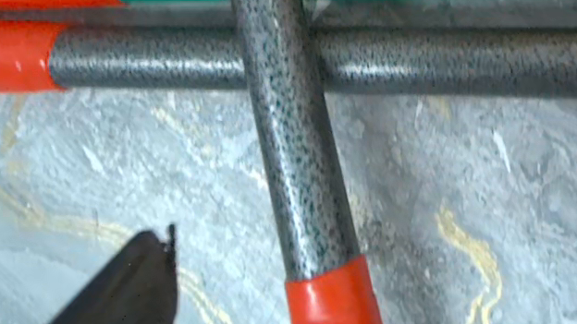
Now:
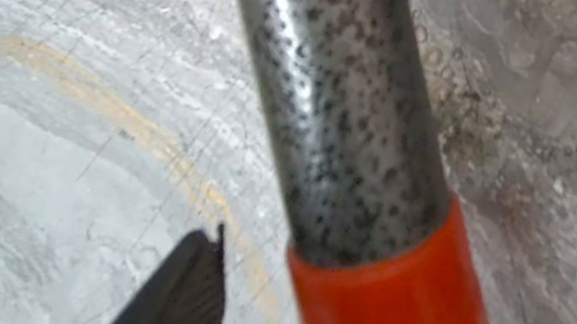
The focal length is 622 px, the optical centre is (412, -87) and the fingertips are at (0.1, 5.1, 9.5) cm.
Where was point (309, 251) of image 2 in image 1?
[298, 271]
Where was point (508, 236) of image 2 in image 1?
[402, 311]
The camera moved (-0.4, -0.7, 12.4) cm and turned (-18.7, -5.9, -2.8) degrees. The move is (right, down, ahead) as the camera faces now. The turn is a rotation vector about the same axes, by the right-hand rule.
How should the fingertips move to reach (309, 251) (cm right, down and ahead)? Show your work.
Same point in image 1: (298, 271)
Lens distortion: small, but non-square pixels can throw off triangulation
Depth by eye ≈ 7.9 cm
Right of the camera ≈ -1.3 cm
Down from the camera ≈ 4.0 cm
From the fingertips = (right, down, depth) − fingertips = (-1.3, 4.0, 7.9) − (0.1, 5.1, 9.5) = (-1.4, -1.1, -1.6) cm
Between the fingers? maybe
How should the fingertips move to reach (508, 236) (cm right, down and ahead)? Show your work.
Same point in image 1: (402, 311)
Lens distortion: small, but non-square pixels can throw off triangulation
Depth by eye ≈ 12.9 cm
Right of the camera ≈ 2.0 cm
Down from the camera ≈ 6.3 cm
From the fingertips = (right, down, depth) − fingertips = (2.0, 6.3, 12.9) − (0.1, 5.1, 9.5) = (1.9, 1.2, 3.4) cm
Between the fingers? no
